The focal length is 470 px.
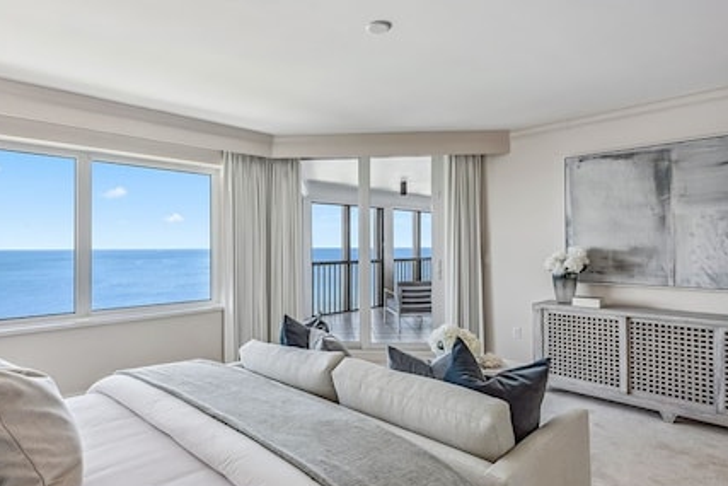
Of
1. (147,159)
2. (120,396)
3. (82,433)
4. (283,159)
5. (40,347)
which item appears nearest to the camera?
(82,433)

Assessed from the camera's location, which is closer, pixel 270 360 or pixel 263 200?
pixel 270 360

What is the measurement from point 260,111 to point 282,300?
1940 millimetres

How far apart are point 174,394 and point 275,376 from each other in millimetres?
474

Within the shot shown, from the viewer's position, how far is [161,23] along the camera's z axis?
2.20 metres

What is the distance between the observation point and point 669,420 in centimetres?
356

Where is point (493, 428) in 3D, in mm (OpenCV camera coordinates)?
(410, 607, 1591)

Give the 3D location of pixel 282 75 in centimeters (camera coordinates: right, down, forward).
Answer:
(-54, -108, 298)

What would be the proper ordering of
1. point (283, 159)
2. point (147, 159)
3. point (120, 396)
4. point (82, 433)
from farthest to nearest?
point (283, 159)
point (147, 159)
point (120, 396)
point (82, 433)

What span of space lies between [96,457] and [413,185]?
4484mm

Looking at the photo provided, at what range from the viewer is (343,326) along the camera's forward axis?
5408mm

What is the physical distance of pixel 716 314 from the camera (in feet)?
12.1

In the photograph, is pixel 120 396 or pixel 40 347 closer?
pixel 120 396

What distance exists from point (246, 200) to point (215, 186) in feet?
1.14

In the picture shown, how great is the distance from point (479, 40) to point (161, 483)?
2516mm

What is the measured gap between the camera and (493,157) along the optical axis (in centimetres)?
486

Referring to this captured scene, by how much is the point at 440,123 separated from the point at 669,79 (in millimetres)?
1654

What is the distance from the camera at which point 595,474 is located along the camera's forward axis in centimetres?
272

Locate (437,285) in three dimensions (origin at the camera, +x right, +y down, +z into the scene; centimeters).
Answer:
(72, 44, 491)

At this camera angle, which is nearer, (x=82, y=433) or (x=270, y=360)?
(x=82, y=433)

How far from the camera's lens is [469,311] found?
4.78 meters

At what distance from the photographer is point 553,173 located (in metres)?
4.52

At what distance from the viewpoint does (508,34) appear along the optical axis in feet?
8.39
